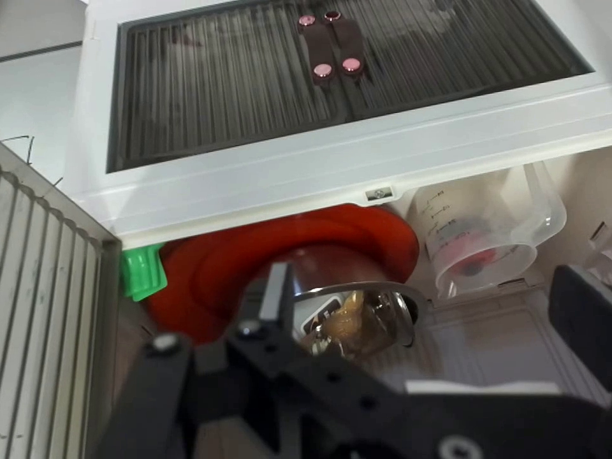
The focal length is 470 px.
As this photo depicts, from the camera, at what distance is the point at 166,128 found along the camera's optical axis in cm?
41.1

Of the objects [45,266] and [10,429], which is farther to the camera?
[45,266]

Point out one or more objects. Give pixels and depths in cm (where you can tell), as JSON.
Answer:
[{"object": "red plate", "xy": [203, 287], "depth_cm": 43.1}, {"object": "clear measuring cup", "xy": [477, 236]}]

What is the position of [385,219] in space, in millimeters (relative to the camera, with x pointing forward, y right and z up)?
(408, 70, 9)

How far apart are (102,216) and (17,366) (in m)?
0.126

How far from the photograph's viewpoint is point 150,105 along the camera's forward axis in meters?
0.433

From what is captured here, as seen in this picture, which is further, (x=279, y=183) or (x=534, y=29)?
(x=534, y=29)

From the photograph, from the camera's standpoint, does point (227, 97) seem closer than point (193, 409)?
No

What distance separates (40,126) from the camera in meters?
0.982

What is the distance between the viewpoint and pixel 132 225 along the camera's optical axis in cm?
33.8

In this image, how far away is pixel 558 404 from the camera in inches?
3.56

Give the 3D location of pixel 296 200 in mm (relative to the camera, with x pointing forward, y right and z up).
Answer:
(335, -7, 21)

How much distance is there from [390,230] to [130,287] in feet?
0.724

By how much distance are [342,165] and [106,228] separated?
0.176 m

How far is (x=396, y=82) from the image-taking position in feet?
1.356

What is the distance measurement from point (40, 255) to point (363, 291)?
23.6 cm

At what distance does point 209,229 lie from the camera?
340 millimetres

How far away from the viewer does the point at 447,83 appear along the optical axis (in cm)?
40.4
